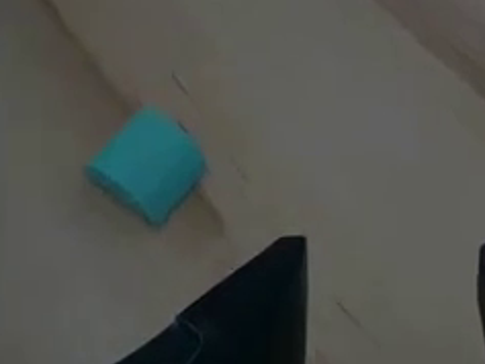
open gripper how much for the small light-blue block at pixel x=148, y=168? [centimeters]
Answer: Approximately 3.2 cm.
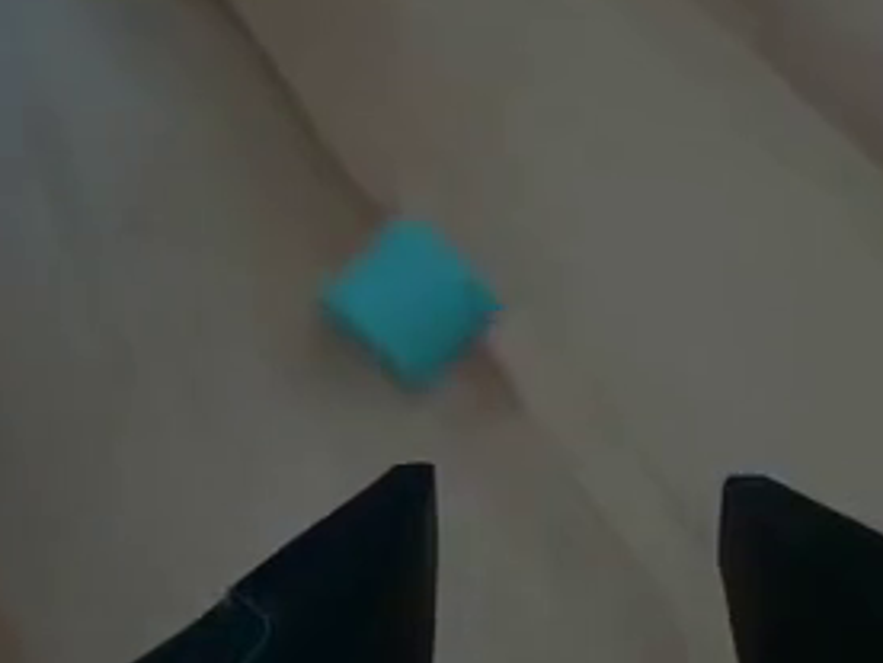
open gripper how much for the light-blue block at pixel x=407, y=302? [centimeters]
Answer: Approximately 3.4 cm.
